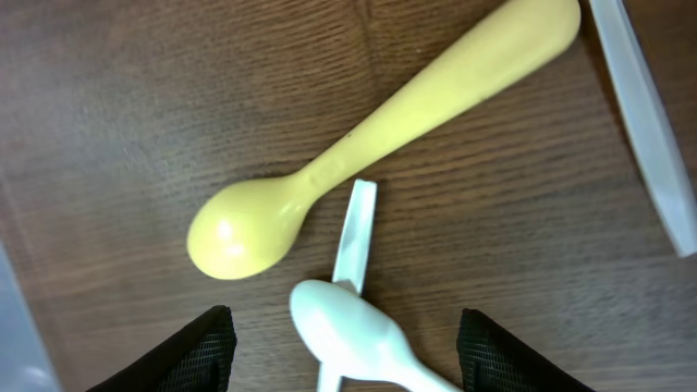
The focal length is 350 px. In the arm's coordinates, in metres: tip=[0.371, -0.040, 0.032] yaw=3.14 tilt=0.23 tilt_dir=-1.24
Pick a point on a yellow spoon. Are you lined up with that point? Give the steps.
Yellow spoon: pixel (245, 224)
Going straight down, the gripper lands at: (353, 264)
Gap right in the picture ≈ -0.039 m
Gap up in the picture ≈ 0.017 m
Picture right, in the arm's axes = (cos(yaw), sin(yaw)) = (cos(3.14), sin(3.14)) = (-1.000, 0.002)
Picture up, in the arm's axes = (-sin(yaw), cos(yaw)) = (-0.002, -1.000)
Move = gap right × picture right + gap up × picture up = -0.039 × (-1.000, 0.002) + 0.017 × (-0.002, -1.000) = (0.039, -0.017) m
Target = tip + move = (0.371, -0.040) + (0.039, -0.017) = (0.410, -0.057) m
Distance to move = √(0.039² + (-0.017)²) = 0.043 m
Lined up (within 0.02 m)? 0.043 ≥ 0.02, so no
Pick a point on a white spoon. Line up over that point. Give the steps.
White spoon: pixel (354, 339)
Going straight down, the gripper lands at: (353, 264)
Gap right in the picture ≈ 0.001 m
Gap up in the picture ≈ -0.026 m
Picture right, in the arm's axes = (cos(yaw), sin(yaw)) = (cos(3.14), sin(3.14)) = (-1.000, 0.002)
Picture up, in the arm's axes = (-sin(yaw), cos(yaw)) = (-0.002, -1.000)
Move = gap right × picture right + gap up × picture up = 0.001 × (-1.000, 0.002) + (-0.026) × (-0.002, -1.000) = (-0.001, 0.026) m
Target = tip + move = (0.371, -0.040) + (-0.001, 0.026) = (0.370, -0.014) m
Distance to move = √((-0.001)² + 0.026²) = 0.026 m
Lined up to begin with (within 0.02 m)? 0.026 ≥ 0.02, so no
